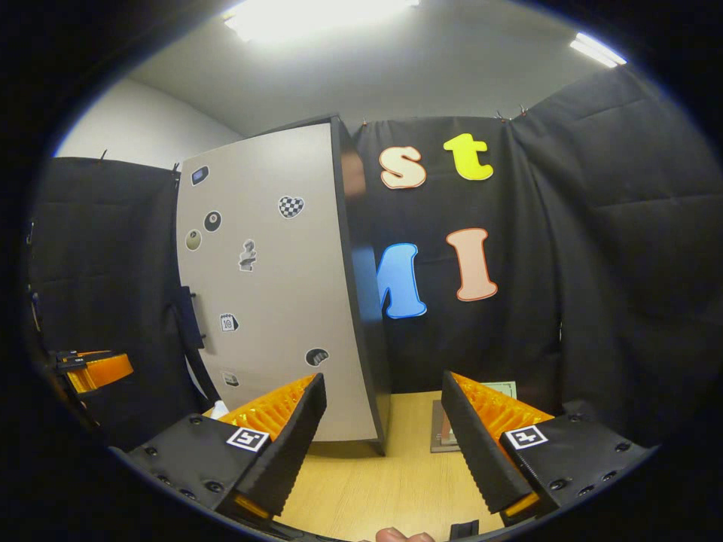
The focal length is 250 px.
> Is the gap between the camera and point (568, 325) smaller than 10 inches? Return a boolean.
false
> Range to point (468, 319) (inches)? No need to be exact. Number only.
30
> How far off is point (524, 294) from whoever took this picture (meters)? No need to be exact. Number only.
0.68
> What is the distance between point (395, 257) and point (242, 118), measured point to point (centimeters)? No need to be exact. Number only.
183
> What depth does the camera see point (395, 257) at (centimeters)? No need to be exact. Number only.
81
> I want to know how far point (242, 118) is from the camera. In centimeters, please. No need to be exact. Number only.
137
